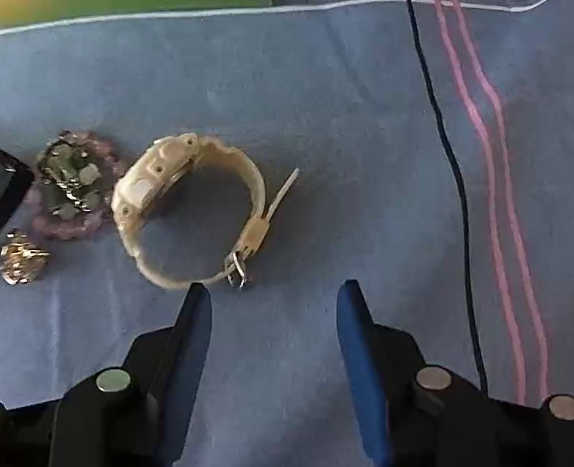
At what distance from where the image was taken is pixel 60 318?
0.611ft

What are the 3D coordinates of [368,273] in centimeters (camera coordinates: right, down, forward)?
(3.6, 1.8, 19.9)

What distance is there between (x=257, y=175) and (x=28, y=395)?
0.149m

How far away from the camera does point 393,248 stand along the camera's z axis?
0.203 meters

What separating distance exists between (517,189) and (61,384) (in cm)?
24.2

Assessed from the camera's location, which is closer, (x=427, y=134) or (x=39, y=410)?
(x=39, y=410)

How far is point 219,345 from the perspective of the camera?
0.617 feet

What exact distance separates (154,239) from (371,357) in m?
0.136

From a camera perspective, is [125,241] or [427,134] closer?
[125,241]

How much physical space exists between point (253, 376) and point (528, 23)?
0.878 ft

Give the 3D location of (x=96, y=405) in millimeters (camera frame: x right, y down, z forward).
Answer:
(-33, 31, 71)

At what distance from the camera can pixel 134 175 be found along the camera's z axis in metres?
0.164

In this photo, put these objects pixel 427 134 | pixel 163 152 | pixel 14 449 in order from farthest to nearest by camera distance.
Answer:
1. pixel 427 134
2. pixel 163 152
3. pixel 14 449

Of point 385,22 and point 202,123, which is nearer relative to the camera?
point 202,123

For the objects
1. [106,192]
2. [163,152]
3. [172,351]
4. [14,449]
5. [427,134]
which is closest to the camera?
[14,449]

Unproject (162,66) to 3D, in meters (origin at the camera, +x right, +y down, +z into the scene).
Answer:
(-0.067, -0.089, 0.222)

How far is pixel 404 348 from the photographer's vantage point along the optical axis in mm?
91

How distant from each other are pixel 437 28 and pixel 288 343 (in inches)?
7.69

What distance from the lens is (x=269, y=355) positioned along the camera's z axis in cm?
18.8

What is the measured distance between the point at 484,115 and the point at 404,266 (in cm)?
9.8

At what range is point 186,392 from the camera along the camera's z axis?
8.9 centimetres

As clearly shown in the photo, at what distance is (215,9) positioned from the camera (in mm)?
235

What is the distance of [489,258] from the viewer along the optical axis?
203 millimetres
